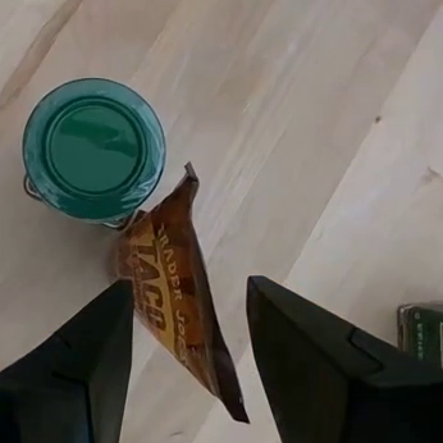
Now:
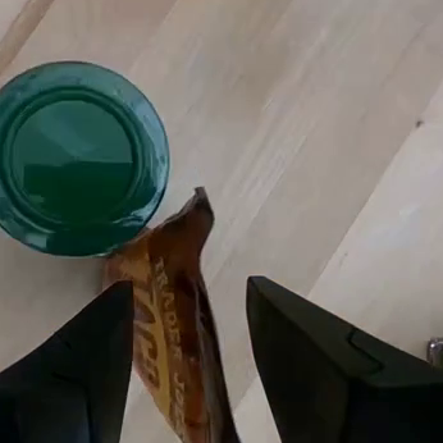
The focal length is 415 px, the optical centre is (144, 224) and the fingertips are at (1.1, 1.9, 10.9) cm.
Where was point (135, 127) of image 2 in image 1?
[138, 123]
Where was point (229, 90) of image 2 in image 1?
[213, 97]
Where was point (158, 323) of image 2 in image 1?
[161, 276]
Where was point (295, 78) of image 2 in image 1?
[268, 86]
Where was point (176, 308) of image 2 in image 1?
[175, 259]
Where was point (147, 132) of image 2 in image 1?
[148, 126]
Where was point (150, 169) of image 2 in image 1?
[151, 154]
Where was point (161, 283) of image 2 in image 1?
[163, 243]
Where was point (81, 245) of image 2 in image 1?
[102, 211]
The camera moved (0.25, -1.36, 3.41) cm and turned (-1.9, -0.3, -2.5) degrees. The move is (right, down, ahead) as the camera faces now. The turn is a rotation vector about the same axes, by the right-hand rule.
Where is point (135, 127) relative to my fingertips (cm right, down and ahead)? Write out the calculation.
Same point in image 1: (138, 123)
Lens distortion: small
Corrected for the turn = (138, 123) rotated by (1.9, 0.3, 2.5) degrees = (145, 108)
Parallax in y = 108 - 127 = -19 px
Pixels from centre = 108 - 224 = -116 px
Depth = (focal length * move down - pixels from centre * move ahead) / parallax = (415 * (-1.36) - (-116) * 3.41) / (-19) = (-564.4 - (-395.56)) / (-19) = -168.84 / (-19) = 8.9 cm
Right of the camera = (x - centre x) * depth / focal length = (135 - 144) * 8.9 / 415 = -0.2 cm
Down from the camera = (y - centre y) * depth / focal length = (127 - 224) * 8.9 / 415 = -2.1 cm
From the fingertips = (right, down, depth) - fingertips = (-0.2, -2.1, 8.9) - (1.1, 1.9, 10.9) = (-1.3, -4.0, -2.0) cm
Would closing now pinch that exact spot? no
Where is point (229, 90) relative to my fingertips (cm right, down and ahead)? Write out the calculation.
Same point in image 1: (213, 97)
Lens distortion: small
Corrected for the turn = (213, 97) rotated by (1.9, 0.3, 2.5) degrees = (222, 85)
Parallax in x = 222 - 229 = -7 px, too small to triangulate
Depth: about 20.8 cm
Right of the camera = (x - centre x) * depth / focal length = (229 - 144) * 20.8 / 415 = 4.3 cm
Down from the camera = (y - centre y) * depth / focal length = (90 - 224) * 20.8 / 415 = -6.7 cm
From the fingertips = (right, down, depth) - fingertips = (4.3, -6.7, 20.8) - (1.1, 1.9, 10.9) = (3.2, -8.6, 9.9) cm
Would closing now pinch that exact spot? no
